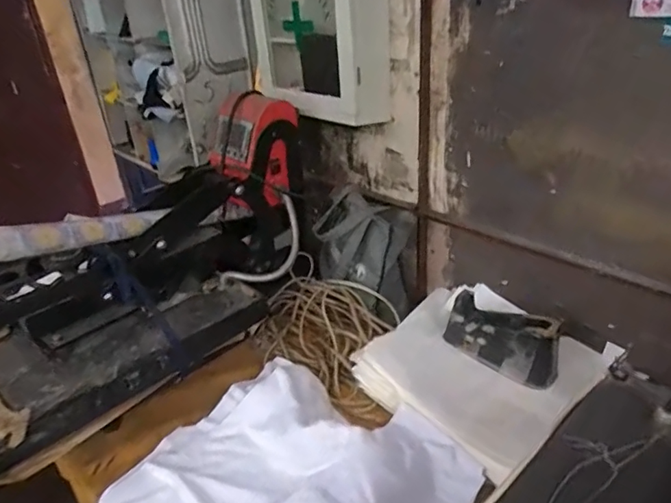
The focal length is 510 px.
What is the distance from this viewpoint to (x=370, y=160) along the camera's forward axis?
1.190 meters

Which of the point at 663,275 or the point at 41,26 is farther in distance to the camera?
the point at 41,26

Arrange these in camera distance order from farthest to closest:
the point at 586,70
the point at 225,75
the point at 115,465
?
the point at 225,75, the point at 115,465, the point at 586,70

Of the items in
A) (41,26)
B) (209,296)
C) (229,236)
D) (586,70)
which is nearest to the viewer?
(586,70)

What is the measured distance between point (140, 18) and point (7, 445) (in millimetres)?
977

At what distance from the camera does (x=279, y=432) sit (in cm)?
82.0

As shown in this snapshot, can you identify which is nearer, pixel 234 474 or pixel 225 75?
pixel 234 474

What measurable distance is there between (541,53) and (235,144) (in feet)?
1.902

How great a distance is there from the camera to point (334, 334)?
104.9 cm

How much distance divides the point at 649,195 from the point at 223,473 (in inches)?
31.64

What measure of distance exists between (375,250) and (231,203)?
1.058 ft

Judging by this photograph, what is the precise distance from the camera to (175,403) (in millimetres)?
953

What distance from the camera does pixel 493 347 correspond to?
0.915 m

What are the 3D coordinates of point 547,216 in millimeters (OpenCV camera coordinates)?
(394, -64, 946)

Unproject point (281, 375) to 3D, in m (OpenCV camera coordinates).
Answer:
(-0.099, 0.225, 0.925)

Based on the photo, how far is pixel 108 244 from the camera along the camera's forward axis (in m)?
0.901

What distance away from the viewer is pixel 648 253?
82.1 cm

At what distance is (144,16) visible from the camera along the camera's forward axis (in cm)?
122.0

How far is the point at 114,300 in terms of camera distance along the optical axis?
93.6cm

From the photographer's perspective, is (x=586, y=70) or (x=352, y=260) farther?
(x=352, y=260)

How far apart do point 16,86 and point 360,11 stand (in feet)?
5.405

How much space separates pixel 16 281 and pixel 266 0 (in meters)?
0.746

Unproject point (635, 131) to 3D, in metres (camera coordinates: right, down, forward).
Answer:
(0.459, -0.184, 0.778)
